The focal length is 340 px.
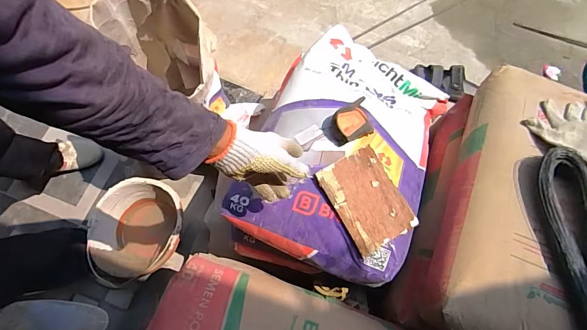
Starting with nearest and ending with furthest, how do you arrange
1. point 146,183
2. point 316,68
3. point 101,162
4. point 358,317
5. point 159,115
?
point 159,115
point 358,317
point 316,68
point 146,183
point 101,162

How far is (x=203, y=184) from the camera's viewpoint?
3.537ft

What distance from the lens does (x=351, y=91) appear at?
2.362 ft

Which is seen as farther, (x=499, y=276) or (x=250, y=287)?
(x=250, y=287)

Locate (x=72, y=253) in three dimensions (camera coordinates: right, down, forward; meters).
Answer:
(-0.553, 0.221, 0.857)

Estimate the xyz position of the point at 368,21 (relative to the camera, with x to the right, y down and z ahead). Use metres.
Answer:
(0.303, -0.579, 1.387)

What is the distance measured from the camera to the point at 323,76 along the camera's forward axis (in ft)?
2.341

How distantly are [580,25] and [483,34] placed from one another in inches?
18.05

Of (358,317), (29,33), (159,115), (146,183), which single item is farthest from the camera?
(146,183)

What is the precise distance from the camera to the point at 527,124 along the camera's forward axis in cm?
64.2

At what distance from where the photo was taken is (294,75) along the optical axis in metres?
0.737

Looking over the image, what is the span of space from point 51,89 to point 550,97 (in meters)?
0.814

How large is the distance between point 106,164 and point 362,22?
1082mm

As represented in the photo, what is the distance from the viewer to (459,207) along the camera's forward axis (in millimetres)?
600

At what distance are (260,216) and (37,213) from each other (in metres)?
0.779

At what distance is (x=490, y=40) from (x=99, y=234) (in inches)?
60.69

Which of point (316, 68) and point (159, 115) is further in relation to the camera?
point (316, 68)

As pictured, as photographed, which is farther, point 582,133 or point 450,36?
point 450,36

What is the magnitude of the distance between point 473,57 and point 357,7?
508 millimetres

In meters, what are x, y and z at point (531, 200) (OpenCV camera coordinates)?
(0.398, 0.059, 0.573)

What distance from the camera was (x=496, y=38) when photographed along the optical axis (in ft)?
4.553

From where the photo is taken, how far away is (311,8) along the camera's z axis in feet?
4.582

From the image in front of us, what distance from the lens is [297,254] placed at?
62.9 centimetres
